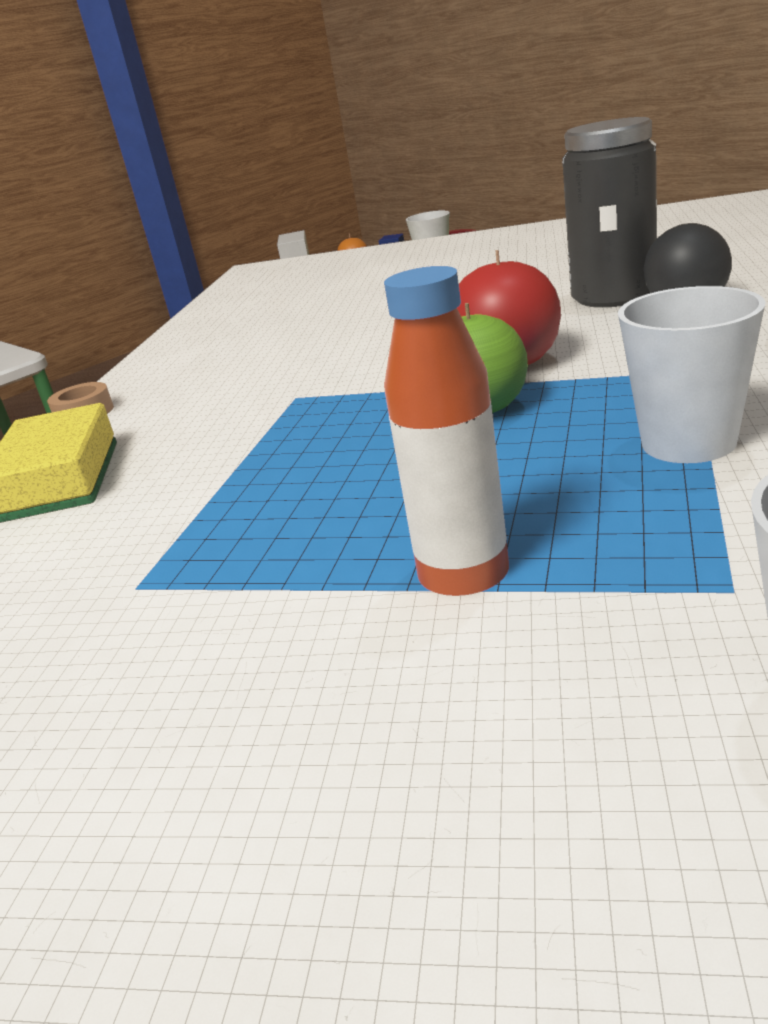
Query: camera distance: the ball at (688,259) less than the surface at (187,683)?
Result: no
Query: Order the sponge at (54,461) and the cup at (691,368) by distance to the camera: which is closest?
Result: cup
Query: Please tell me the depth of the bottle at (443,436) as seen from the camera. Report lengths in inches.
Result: 13.8
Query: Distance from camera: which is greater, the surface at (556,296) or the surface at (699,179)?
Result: surface at (699,179)
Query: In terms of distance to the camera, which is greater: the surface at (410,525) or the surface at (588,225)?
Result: surface at (588,225)
